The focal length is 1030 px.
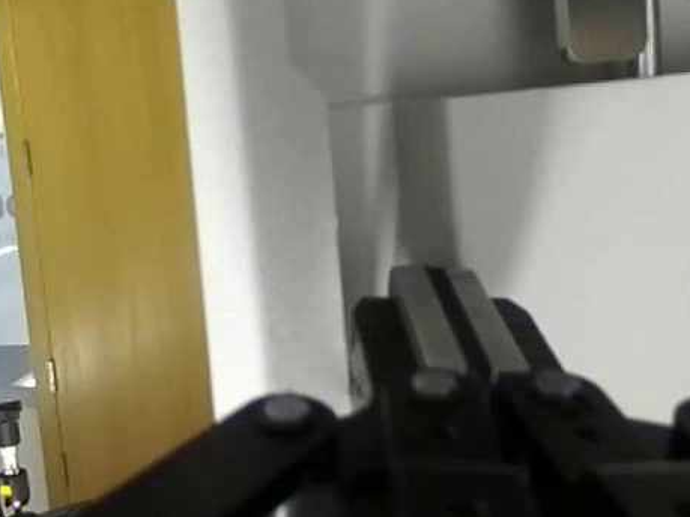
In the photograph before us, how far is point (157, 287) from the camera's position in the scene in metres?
3.130

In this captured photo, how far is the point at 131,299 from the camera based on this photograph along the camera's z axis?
3163mm

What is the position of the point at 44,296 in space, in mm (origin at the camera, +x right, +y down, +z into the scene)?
(-974, 125, 3256)

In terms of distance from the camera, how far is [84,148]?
3.109m

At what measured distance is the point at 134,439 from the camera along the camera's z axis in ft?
10.702

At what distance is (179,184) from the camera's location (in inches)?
119.88

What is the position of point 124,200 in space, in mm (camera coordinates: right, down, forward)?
(-681, -178, 3106)

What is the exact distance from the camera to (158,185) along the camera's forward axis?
306.5 cm

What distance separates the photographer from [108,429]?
3282 mm

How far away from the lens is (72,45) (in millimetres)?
3054

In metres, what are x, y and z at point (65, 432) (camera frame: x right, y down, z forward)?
(-0.922, 0.572, 3.336)

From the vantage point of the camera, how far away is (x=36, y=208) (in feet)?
10.508
